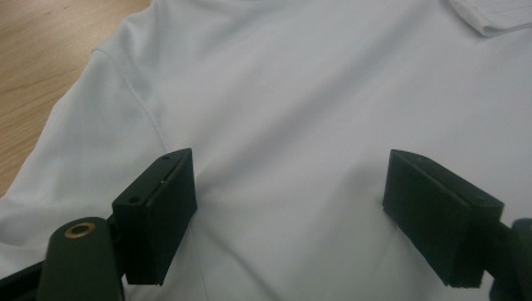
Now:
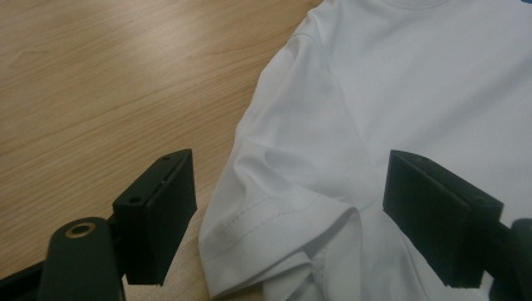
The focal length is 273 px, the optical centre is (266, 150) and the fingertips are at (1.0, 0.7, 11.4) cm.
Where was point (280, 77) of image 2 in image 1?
[65, 108]
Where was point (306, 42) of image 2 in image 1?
[97, 59]
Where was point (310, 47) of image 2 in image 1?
[103, 64]
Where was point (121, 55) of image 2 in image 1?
out of view
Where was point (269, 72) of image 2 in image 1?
[57, 109]
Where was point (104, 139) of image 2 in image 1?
out of view
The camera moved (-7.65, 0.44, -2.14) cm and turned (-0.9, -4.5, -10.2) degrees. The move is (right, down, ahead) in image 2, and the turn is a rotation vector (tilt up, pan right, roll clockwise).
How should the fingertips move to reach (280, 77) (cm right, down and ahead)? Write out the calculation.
Same point in image 1: (65, 108)
Lens distortion: small
Corrected for the turn = (65, 108) rotated by (0.9, 4.5, 10.2) degrees = (106, 74)
Shift in x = 106 − 280 = -174 px
Pixels from centre = 106 − 266 = -160 px
Depth = (focal length × move right − pixels from centre × move ahead) / shift = (273 × (-7.65) − (-160) × (-2.14)) / (-174) = (-2088.45 − 342.4) / (-174) = -2430.85 / (-174) = 14.0 cm
Right of the camera = (x − centre x) × depth / focal length = (280 − 266) × 14.0 / 273 = 0.7 cm
Down from the camera = (y − centre y) × depth / focal length = (77 − 150) × 14.0 / 273 = -3.7 cm
From the fingertips = (right, down, depth) − fingertips = (0.7, -3.7, 14.0) − (1.0, 0.7, 11.4) = (-0.3, -4.4, 2.6) cm
Between the fingers? no
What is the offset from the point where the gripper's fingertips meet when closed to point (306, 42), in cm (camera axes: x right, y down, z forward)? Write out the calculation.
Same point in image 1: (97, 59)
Lens distortion: small
Corrected for the turn = (97, 59) rotated by (0.9, 4.5, 10.2) degrees = (142, 32)
Shift in x = 142 − 306 = -164 px
Pixels from centre = 142 − 266 = -124 px
Depth = (focal length × move right − pixels from centre × move ahead) / shift = (273 × (-7.65) − (-124) × (-2.14)) / (-164) = (-2088.45 − 265.36) / (-164) = -2353.81 / (-164) = 14.4 cm
Right of the camera = (x − centre x) × depth / focal length = (306 − 266) × 14.4 / 273 = 2.1 cm
Down from the camera = (y − centre y) × depth / focal length = (42 − 150) × 14.4 / 273 = -5.7 cm
From the fingertips = (right, down, depth) − fingertips = (2.1, -5.7, 14.4) − (1.0, 0.7, 11.4) = (1.1, -6.4, 3.0) cm
Between the fingers? no
